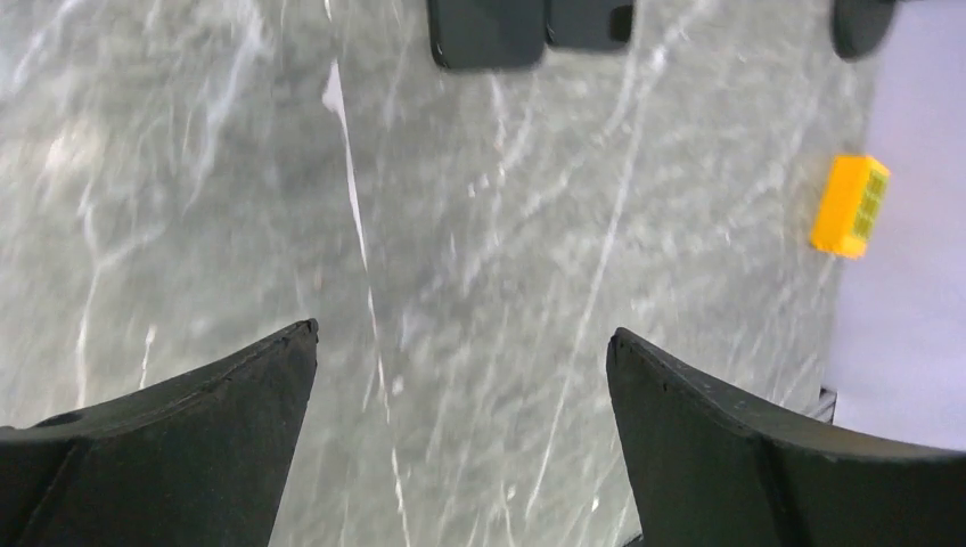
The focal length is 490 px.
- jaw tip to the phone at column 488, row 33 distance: 7 inches.
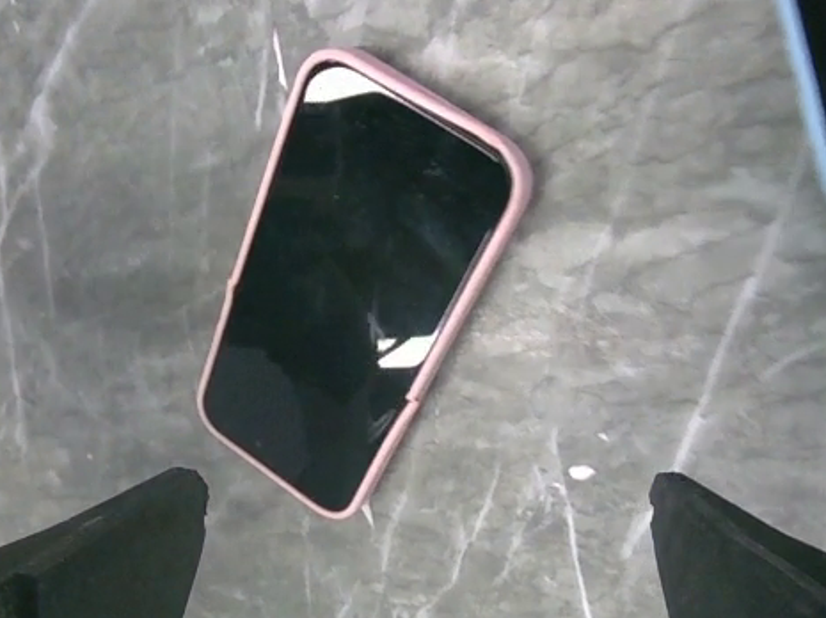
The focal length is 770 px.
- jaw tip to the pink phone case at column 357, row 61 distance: 5 inches.
